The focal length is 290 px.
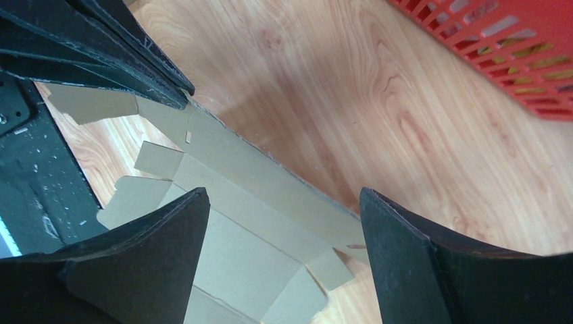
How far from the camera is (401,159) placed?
0.32 metres

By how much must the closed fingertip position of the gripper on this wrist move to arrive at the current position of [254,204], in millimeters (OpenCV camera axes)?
(-27, 32, 179)

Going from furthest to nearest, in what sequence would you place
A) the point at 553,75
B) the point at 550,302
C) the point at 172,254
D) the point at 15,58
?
1. the point at 553,75
2. the point at 15,58
3. the point at 172,254
4. the point at 550,302

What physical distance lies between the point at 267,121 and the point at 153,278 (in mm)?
253

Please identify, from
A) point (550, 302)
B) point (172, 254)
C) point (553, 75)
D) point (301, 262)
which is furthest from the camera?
point (301, 262)

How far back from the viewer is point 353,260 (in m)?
0.33

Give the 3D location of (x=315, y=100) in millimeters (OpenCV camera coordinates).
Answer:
(35, -66, 320)

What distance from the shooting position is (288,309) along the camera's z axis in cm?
33.7

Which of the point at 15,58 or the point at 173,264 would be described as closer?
the point at 173,264

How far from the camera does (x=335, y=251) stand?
32.9 centimetres

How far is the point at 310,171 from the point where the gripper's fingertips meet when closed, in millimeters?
180

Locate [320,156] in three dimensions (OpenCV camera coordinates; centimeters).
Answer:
(4.1, -0.5, 32.4)

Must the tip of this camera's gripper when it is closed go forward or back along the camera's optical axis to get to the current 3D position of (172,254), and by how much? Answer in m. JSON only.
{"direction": "back", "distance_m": 0.047}

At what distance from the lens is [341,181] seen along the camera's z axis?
32.3 cm

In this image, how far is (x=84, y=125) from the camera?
0.34 m

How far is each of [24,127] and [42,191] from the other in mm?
79

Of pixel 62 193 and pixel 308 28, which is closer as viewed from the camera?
pixel 308 28

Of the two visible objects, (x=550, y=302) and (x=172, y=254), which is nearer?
(x=550, y=302)

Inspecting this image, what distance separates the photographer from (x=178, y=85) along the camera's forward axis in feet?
0.47

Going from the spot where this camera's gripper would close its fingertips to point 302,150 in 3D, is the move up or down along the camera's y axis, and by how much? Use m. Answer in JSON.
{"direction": "up", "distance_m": 0.029}

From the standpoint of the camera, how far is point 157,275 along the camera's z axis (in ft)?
0.29

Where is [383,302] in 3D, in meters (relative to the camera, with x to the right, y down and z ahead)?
(0.038, 0.054, 0.110)

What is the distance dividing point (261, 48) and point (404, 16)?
0.513 feet

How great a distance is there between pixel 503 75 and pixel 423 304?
281mm

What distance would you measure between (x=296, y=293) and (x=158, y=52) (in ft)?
0.98

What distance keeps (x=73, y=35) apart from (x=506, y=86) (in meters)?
0.34

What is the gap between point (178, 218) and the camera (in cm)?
10.8
